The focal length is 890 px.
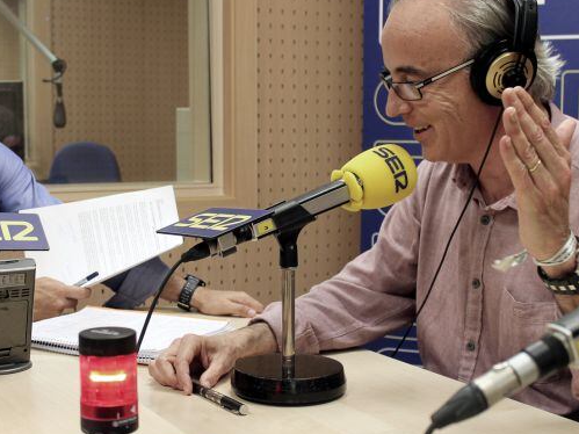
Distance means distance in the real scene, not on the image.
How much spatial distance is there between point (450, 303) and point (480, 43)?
1.43 feet

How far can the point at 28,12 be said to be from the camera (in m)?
3.06

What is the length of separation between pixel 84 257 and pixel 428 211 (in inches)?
25.9

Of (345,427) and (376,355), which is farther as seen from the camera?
(376,355)

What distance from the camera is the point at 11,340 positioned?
1329mm

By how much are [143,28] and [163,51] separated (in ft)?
0.40

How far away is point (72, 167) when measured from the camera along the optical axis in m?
3.01

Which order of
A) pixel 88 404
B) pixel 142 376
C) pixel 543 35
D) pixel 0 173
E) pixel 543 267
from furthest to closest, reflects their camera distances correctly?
pixel 543 35
pixel 0 173
pixel 142 376
pixel 543 267
pixel 88 404

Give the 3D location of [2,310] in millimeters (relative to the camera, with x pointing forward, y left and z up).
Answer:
(1323, 432, -141)

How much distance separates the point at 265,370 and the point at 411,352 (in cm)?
166

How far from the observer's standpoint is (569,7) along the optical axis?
2660 millimetres

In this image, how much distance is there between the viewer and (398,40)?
1432mm

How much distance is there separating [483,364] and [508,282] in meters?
0.15

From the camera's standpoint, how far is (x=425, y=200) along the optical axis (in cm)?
161

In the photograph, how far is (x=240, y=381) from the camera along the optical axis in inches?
49.6

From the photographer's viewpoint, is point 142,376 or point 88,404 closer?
point 88,404

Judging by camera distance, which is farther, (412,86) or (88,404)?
(412,86)

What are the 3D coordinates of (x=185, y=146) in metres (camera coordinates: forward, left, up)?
(3.17, 0.37, 0.25)

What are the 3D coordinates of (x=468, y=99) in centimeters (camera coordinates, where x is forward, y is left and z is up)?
(143, -28, 19)

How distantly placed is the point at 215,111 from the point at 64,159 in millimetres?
547

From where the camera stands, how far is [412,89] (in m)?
1.44

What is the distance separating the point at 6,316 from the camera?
1.33 m

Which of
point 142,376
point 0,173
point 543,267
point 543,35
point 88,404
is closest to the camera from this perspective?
point 88,404
